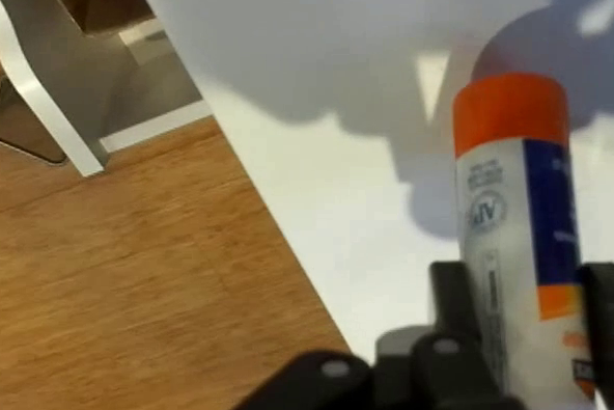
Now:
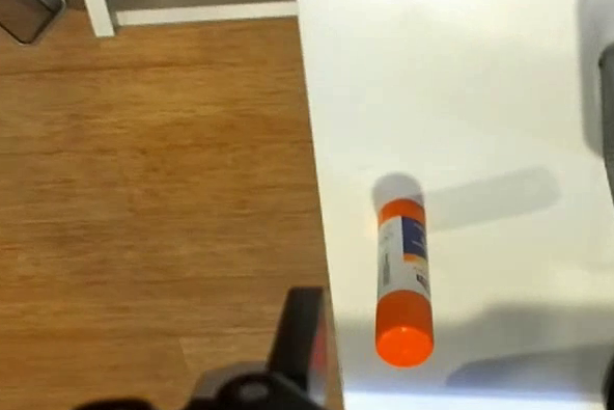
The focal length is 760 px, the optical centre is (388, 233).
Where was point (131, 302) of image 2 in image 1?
[254, 378]
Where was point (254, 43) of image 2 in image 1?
hidden
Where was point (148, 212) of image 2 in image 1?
[243, 287]
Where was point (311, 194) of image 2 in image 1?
hidden
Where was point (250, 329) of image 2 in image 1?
hidden
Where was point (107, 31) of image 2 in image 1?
[92, 169]
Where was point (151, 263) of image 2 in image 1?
[262, 335]
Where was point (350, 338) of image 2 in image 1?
out of view
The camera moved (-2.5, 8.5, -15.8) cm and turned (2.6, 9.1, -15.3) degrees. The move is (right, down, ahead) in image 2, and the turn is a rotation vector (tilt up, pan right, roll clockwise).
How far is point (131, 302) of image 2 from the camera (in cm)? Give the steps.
Match in image 1: (254, 378)
Lens distortion: small
With the camera's turn undone = (254, 378) rotated by (-2.6, -9.1, 15.3) degrees = (84, 362)
Parallax in y = 362 - 302 = 60 px
Pixels from centre = 362 - 233 = 129 px
Depth = (focal length * move down - pixels from centre * move ahead) / parallax = (760 * 8.5 - 129 * (-15.8)) / 60 = (6460 - (-2038.2)) / 60 = 8498.2 / 60 = 141.6 cm
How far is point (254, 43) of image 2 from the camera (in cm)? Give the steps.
Match in image 1: hidden, so can't triangulate
Depth by eye: about 112.7 cm
